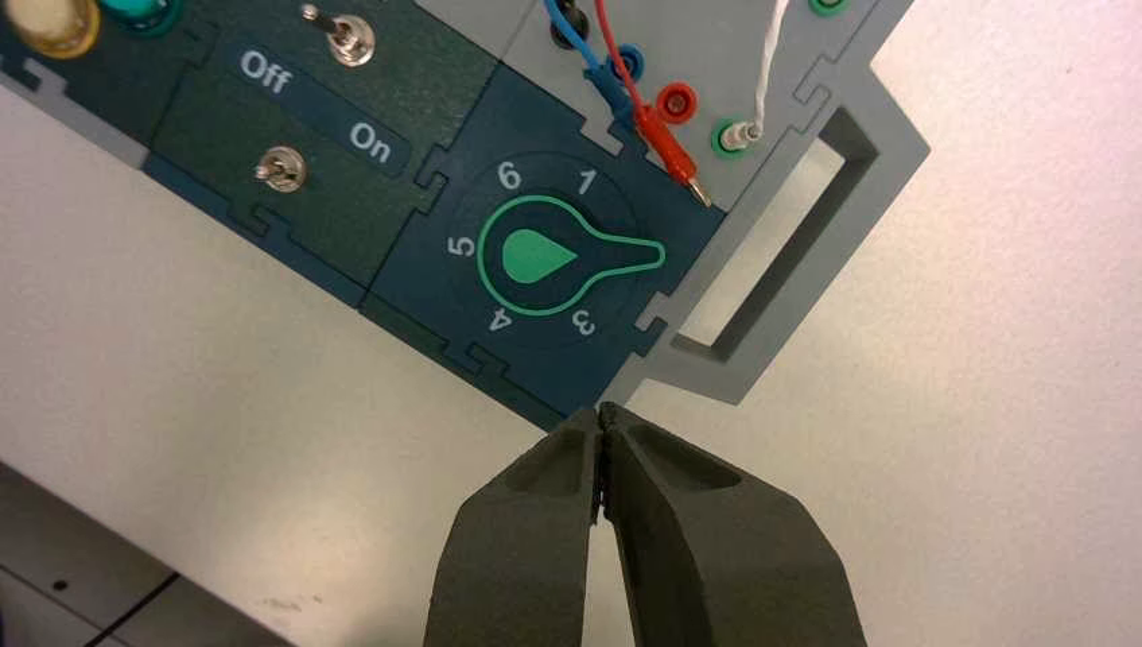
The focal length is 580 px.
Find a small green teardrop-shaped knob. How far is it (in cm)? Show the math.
Pixel: (546, 256)
Opposite edges: (503, 243), (554, 272)
Span in the image = sqrt((554 - 503)**2 + (272 - 243)**2) = 59 px
True span ~ 2.0 cm
Depth = focal length * true span / span in the image = 580 * 2.0 / 59 = 19.7 cm
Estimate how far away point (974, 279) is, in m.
0.29
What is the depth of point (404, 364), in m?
0.32
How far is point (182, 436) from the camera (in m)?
0.34
